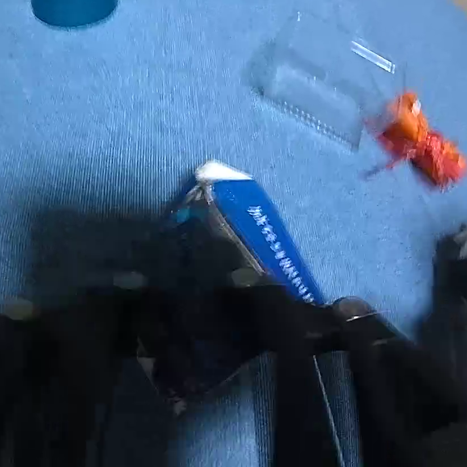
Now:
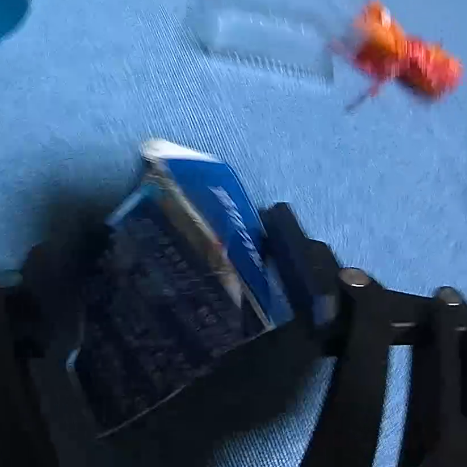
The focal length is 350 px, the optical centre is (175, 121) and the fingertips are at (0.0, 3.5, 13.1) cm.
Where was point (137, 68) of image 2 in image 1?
[201, 90]
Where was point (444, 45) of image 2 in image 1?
[458, 144]
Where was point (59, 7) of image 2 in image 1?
[145, 15]
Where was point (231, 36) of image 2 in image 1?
[285, 87]
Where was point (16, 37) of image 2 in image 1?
[101, 29]
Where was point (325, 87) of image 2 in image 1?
[351, 152]
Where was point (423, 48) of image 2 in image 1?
[439, 142]
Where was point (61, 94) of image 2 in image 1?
[132, 91]
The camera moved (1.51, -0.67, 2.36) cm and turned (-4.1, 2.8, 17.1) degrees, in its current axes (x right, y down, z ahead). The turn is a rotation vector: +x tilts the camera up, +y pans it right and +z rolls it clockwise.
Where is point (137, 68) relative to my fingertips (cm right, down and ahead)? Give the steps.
Match in image 1: (201, 90)
Lens distortion: small
Without the rotation = (201, 90) rotated by (4.1, -2.8, -17.1) degrees = (170, 61)
Disparity in x = 170 - 137 = 33 px
Pixels from centre = 170 - 175 = -5 px
Depth = (focal length × move right - pixels from centre × move ahead) / disparity = (350 × 1.51 - (-5) × 2.36) / 33 = (528.5 - (-11.8)) / 33 = 540.3 / 33 = 16.4 cm
Right of the camera = (x - centre x) × depth / focal length = (137 - 175) × 16.4 / 350 = -1.8 cm
Down from the camera = (y - centre y) × depth / focal length = (68 - 121) × 16.4 / 350 = -2.5 cm
Offset = (right, down, depth) - fingertips = (-1.8, -2.5, 16.4) - (0.0, 3.5, 13.1) = (-1.8, -6.0, 3.3) cm
Would closing now pinch that exact spot? no
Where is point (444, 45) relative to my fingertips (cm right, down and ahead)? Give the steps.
Match in image 1: (458, 144)
Lens distortion: too large to triangulate
Depth by eye ≈ 17.2 cm
Right of the camera ≈ 17.2 cm
Down from the camera ≈ -4.9 cm
Offset = (right, down, depth) - fingertips = (17.2, -4.9, 17.2) - (0.0, 3.5, 13.1) = (17.2, -8.4, 4.1) cm
Would closing now pinch that exact spot? no
